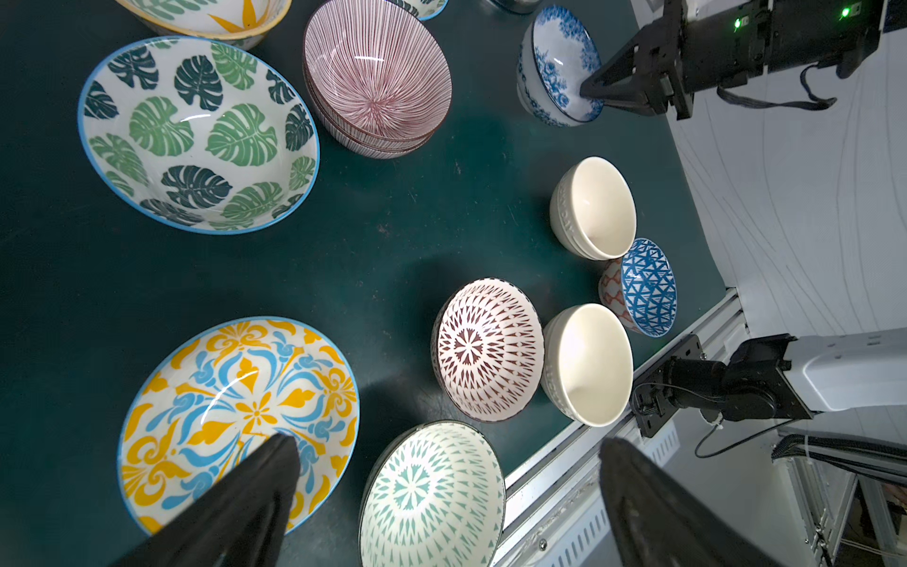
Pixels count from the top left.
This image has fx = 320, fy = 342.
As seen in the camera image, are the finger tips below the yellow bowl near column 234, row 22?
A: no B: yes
B
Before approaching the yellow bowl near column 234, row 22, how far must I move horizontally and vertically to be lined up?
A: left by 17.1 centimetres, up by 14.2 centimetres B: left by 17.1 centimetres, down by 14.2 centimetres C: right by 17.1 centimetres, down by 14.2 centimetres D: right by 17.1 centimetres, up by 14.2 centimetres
A
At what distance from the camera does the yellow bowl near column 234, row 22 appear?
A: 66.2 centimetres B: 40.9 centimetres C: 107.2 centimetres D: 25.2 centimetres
D
